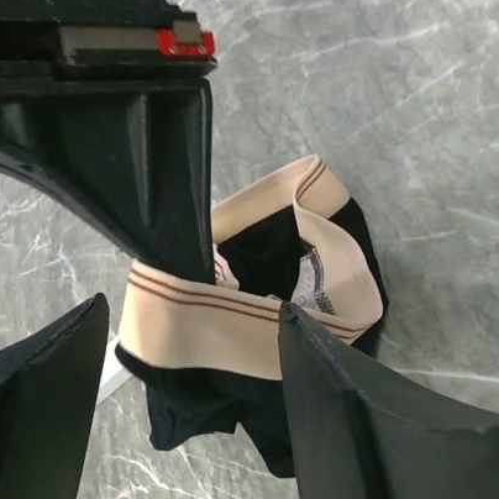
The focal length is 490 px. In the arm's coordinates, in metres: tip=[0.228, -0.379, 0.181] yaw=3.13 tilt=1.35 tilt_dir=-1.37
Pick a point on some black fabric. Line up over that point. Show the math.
Black fabric: pixel (193, 400)
Going straight down, the gripper lands at: (408, 374)
Error right in the image ≈ -0.043 m
Error up in the image ≈ -0.020 m
Image right, in the arm's axes = (cos(yaw), sin(yaw)) = (cos(3.13), sin(3.13)) = (-1.000, 0.012)
Image up, in the arm's axes = (-sin(yaw), cos(yaw)) = (-0.012, -1.000)
Move = error right * image right + error up * image up = -0.043 * (-1.000, 0.012) + (-0.020) * (-0.012, -1.000) = (0.043, 0.019) m
Goal = tip + move = (0.228, -0.379) + (0.043, 0.019) = (0.271, -0.360) m
Distance to move = sqrt(0.043^2 + 0.019^2) = 0.047 m
Lined up already (within 0.02 m)? 0.047 >= 0.02, so no
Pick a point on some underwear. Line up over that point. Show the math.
Underwear: pixel (292, 239)
Going straight down, the gripper lands at: (408, 374)
Error right in the image ≈ -0.059 m
Error up in the image ≈ 0.092 m
Image right, in the arm's axes = (cos(yaw), sin(yaw)) = (cos(3.13), sin(3.13)) = (-1.000, 0.012)
Image up, in the arm's axes = (-sin(yaw), cos(yaw)) = (-0.012, -1.000)
Move = error right * image right + error up * image up = -0.059 * (-1.000, 0.012) + 0.092 * (-0.012, -1.000) = (0.058, -0.093) m
Goal = tip + move = (0.228, -0.379) + (0.058, -0.093) = (0.286, -0.472) m
Distance to move = sqrt(0.058^2 + (-0.093)^2) = 0.110 m
Lined up already (within 0.02 m)? 0.110 >= 0.02, so no
